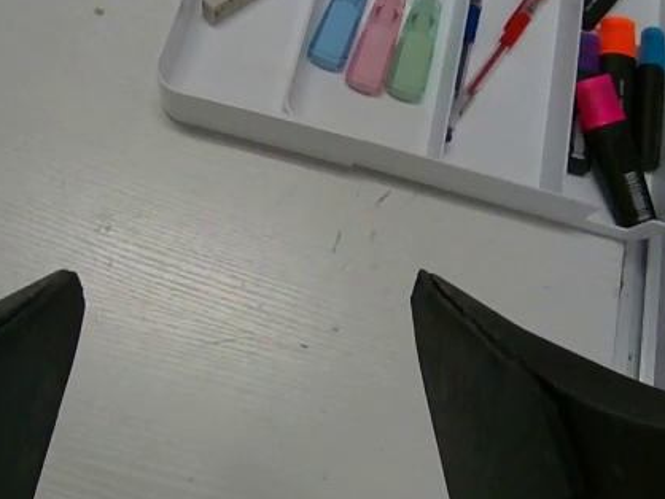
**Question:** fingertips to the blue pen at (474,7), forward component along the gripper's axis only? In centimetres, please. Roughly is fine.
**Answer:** Around 32 cm.

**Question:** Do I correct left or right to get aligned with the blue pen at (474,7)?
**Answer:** Right.

